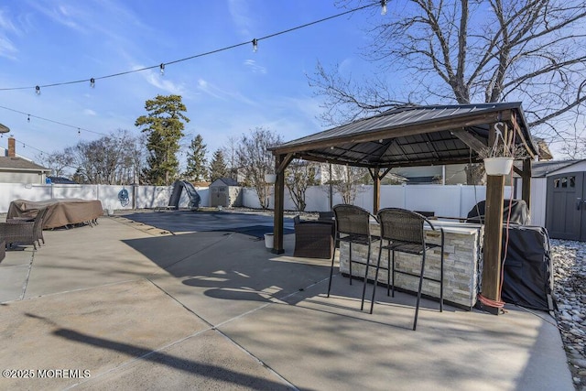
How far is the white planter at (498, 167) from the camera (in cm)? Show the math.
Edges: (484, 165), (512, 165)
Real size ≈ 30.4 cm
Size in pixels = 512 - 484 = 28 px
Focal length ≈ 290 px
Distance from the camera = focal length * real size / size in pixels = 290 * 30.4 / 28 = 314.9 cm
